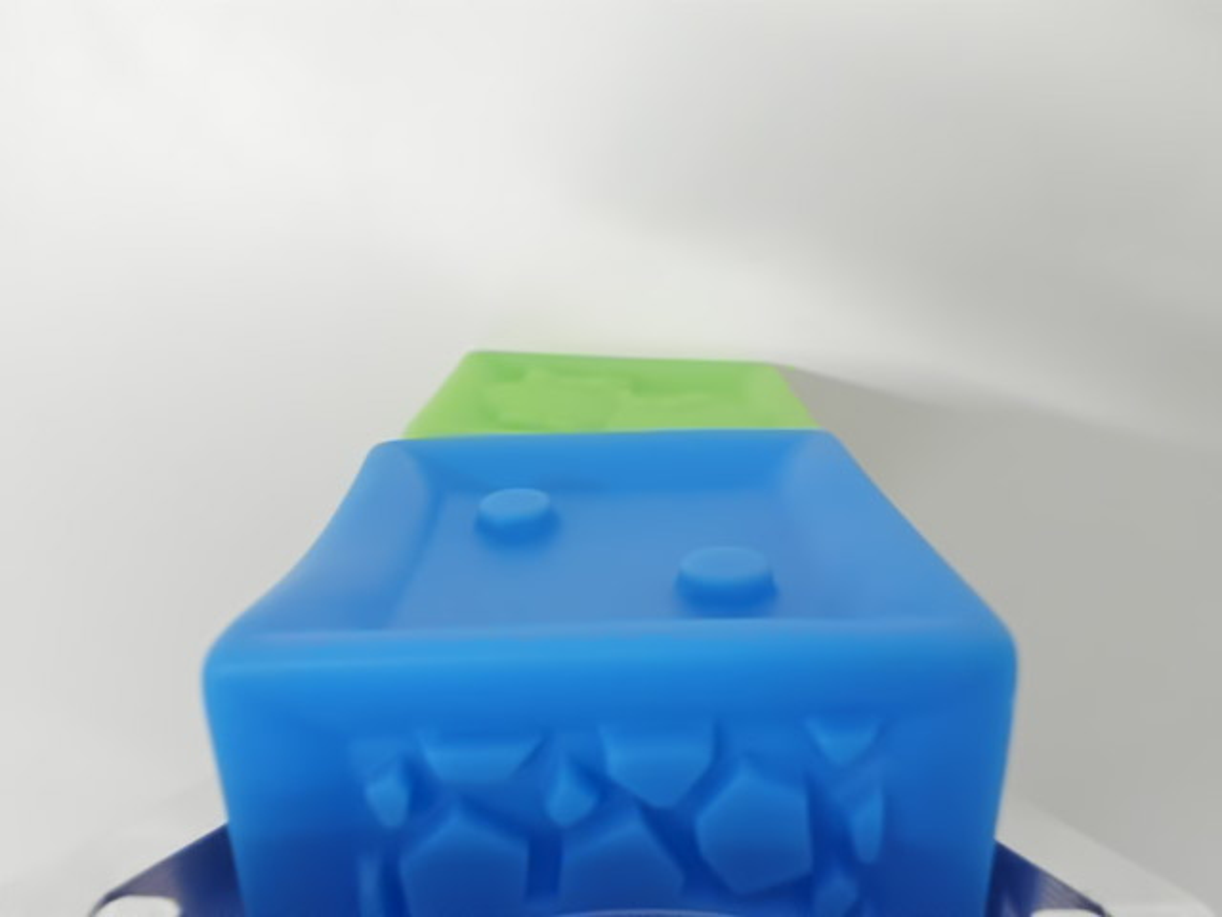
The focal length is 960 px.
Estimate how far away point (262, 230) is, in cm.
15.9
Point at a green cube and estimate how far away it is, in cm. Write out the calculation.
Location: (499, 392)
Opposite edges: (437, 395), (788, 386)
Size in pixels = √((788 − 437)² + (395 − 386)²) = 351 px
Actual size ≈ 5.5 cm
Distance from the camera = focal length × actual size / size in pixels = 960 × 5.5 / 351 = 15.0 cm
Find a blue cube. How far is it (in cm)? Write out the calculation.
Location: (579, 673)
Opposite edges: (207, 674), (1012, 674)
Size in pixels = 1012 − 207 = 805 px
Actual size ≈ 5.6 cm
Distance from the camera = focal length × actual size / size in pixels = 960 × 5.6 / 805 = 6.7 cm
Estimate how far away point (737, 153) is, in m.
0.156
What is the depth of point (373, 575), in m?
0.079
